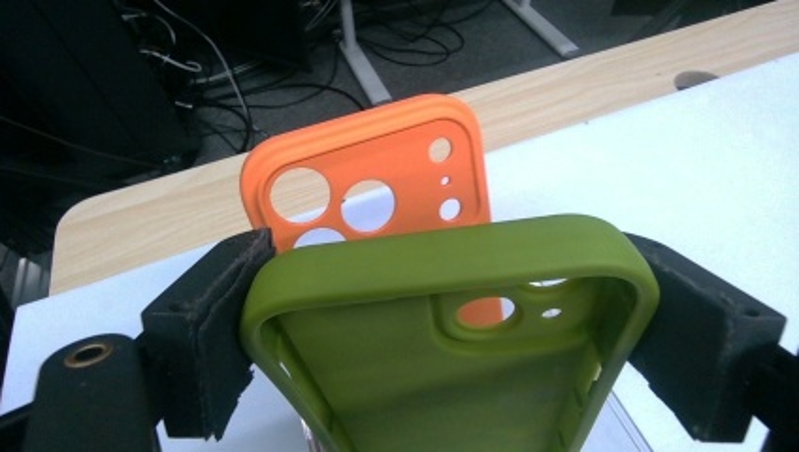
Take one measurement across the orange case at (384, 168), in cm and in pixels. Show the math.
Actual size ≈ 6.9 cm
Endpoints: (242, 189), (482, 154)
Size in the image = √((482 - 242)² + (189 - 154)²) = 243 px
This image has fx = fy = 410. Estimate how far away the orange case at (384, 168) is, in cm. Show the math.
Depth = focal length × actual size / size in the image = 410 × 6.9 / 243 = 11.6 cm
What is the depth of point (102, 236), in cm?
29.4
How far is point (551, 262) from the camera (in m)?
0.07
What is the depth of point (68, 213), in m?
0.31
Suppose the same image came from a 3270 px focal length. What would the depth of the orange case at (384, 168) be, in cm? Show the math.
Depth = focal length × actual size / size in the image = 3270 × 6.9 / 243 = 92.9 cm
